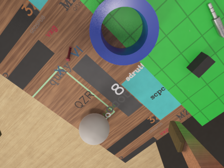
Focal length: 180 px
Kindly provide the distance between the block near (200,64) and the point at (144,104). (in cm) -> 14.4
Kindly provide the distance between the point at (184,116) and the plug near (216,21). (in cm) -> 21.6
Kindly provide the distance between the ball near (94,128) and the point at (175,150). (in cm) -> 47.7
